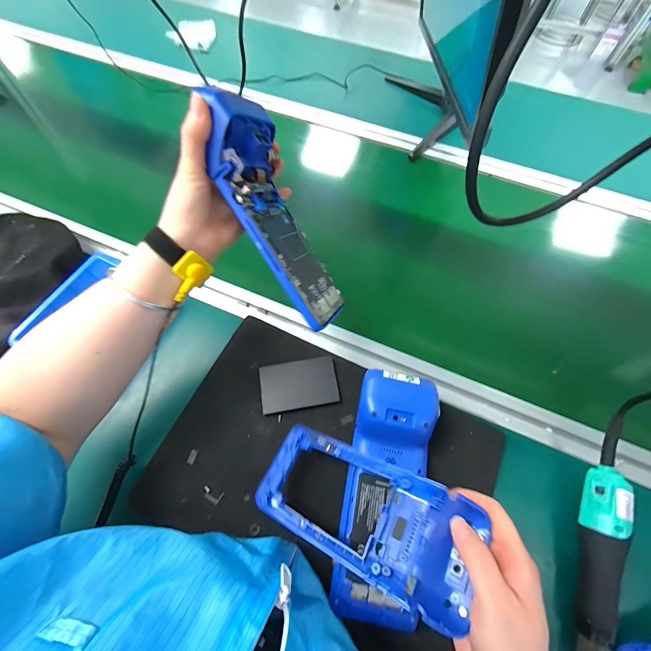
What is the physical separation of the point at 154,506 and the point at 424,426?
28.9cm

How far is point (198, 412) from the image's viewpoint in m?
0.378

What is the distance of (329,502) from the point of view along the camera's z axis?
1.094 ft

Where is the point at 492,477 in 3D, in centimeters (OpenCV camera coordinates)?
(18.6, 16.9, 35.7)

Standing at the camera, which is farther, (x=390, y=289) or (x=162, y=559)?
(x=390, y=289)

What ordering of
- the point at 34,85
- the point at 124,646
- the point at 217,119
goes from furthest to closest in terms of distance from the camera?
the point at 34,85
the point at 217,119
the point at 124,646

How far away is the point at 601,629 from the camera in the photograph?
28.6 centimetres

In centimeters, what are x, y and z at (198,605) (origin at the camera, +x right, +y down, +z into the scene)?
(-7.5, 16.5, 19.0)

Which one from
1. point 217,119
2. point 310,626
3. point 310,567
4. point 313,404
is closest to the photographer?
point 310,626

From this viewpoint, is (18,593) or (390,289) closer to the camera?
(18,593)

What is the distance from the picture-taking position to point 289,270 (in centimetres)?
29.8

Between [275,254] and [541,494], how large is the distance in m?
0.381

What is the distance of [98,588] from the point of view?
0.191 meters

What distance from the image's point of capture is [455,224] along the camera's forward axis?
2.266 feet

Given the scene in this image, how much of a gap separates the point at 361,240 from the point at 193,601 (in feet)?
2.620

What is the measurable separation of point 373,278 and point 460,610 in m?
0.725

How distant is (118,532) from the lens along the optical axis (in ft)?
0.733

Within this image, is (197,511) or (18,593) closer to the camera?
(18,593)

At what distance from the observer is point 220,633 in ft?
0.587

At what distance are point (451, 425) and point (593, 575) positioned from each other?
176mm

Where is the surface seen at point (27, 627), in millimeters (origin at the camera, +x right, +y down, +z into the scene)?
(-157, 159, 169)

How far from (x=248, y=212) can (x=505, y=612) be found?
347mm

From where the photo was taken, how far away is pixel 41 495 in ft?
0.766
